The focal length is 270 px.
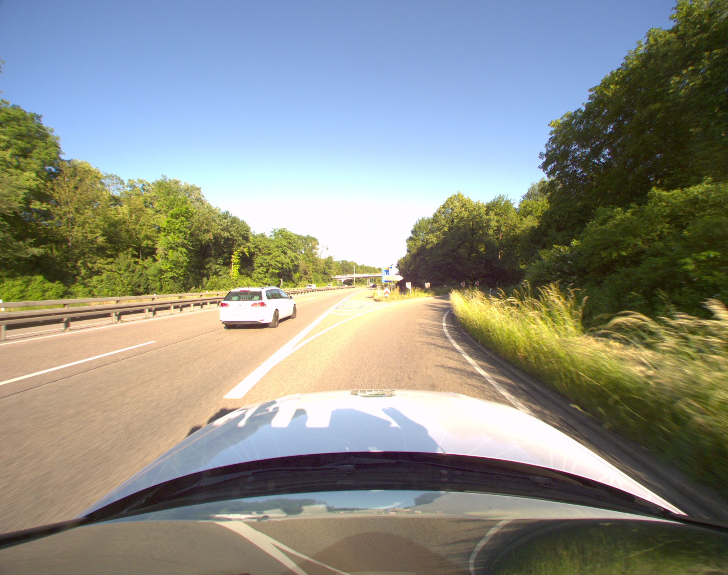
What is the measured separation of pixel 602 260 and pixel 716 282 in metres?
5.46

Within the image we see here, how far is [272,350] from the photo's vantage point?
6.31m

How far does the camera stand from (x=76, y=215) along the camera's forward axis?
30.2 metres

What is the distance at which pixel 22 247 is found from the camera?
2286 centimetres

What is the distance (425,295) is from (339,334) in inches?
907

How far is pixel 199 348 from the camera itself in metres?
6.56

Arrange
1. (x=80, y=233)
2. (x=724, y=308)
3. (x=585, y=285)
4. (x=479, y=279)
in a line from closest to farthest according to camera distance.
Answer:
1. (x=724, y=308)
2. (x=585, y=285)
3. (x=80, y=233)
4. (x=479, y=279)

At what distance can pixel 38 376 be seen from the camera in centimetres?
459

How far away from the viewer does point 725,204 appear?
27.2 ft

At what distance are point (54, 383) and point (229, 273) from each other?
64.9 m

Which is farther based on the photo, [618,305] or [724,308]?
[618,305]

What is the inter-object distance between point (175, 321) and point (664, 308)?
15645 mm

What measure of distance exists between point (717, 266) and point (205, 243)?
206ft

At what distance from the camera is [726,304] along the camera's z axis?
579cm

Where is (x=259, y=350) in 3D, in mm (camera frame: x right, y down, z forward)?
(-2611, 1522, 6490)

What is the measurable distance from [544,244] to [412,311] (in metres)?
13.9

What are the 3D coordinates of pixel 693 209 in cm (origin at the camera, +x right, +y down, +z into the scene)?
(1140, -264, 958)

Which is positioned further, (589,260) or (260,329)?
(589,260)

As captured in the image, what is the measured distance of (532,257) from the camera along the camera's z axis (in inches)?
924

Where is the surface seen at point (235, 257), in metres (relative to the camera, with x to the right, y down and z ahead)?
(-30.73, -6.36, 62.55)

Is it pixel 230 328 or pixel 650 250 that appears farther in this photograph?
pixel 650 250

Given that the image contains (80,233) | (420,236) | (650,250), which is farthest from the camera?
(420,236)

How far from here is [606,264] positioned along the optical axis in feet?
37.2
